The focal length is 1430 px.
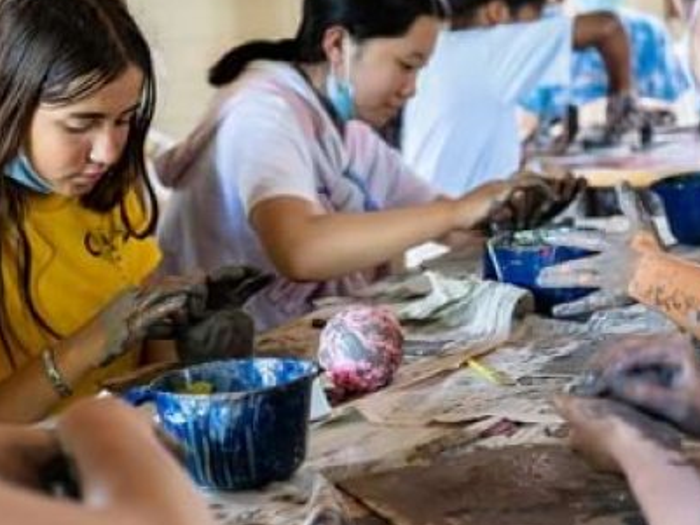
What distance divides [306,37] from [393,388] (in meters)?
1.09

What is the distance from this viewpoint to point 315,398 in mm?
1498

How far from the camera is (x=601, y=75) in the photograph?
14.1 ft

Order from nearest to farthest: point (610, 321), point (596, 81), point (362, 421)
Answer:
point (362, 421)
point (610, 321)
point (596, 81)

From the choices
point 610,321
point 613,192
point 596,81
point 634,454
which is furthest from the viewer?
point 596,81

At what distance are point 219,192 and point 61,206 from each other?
1.39ft

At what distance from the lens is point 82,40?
5.76 ft

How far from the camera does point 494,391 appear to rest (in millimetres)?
1516

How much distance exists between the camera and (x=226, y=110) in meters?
2.33

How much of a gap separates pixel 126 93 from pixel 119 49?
56 mm

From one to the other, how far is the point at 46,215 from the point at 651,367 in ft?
3.07

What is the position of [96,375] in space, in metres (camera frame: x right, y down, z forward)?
(-0.32, 0.15, 1.82)

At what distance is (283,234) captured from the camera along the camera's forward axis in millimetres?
2199

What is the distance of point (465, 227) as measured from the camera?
7.59 feet

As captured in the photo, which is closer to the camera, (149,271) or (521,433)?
(521,433)

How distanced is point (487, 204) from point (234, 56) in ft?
1.75

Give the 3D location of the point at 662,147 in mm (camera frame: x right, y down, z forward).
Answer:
(774, -286, 3572)

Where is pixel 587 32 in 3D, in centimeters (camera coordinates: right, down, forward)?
(63, -61, 381)

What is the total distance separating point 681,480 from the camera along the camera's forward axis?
1108 mm

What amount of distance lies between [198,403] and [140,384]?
44 centimetres

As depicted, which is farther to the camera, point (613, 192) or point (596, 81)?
point (596, 81)

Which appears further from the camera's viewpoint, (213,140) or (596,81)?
(596,81)

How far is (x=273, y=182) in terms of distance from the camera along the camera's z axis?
2.22m
